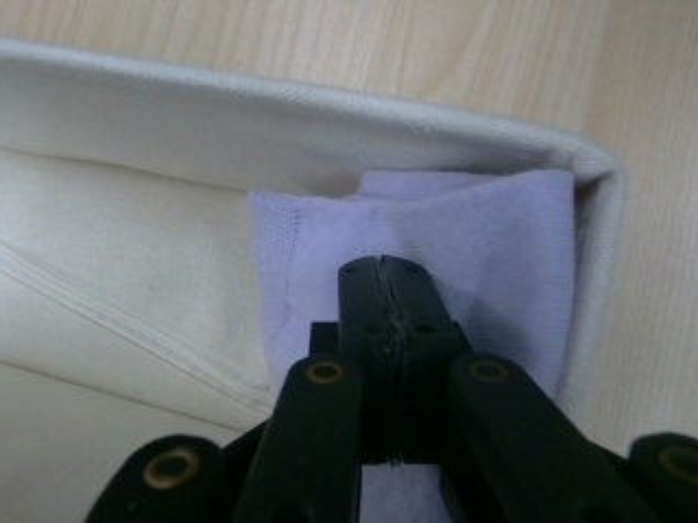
Check if point x=262, y=35 is closer to camera than point x=38, y=79. Nope.
Who is nearer to the camera, point x=387, y=81 or point x=38, y=86? Point x=38, y=86.
Camera distance of point x=306, y=138 in m? 0.109 meters.
Please tell me the depth of point x=197, y=107 as seen from the camera. I need it in m. 0.105 meters.
How distant is point x=38, y=79 from point x=147, y=75 in m? 0.036 meters.
depth of point x=147, y=75
I need it in m. 0.095 meters.
How much distance lies between point x=387, y=81 and point x=306, y=138, point to point in m? 0.100 meters.
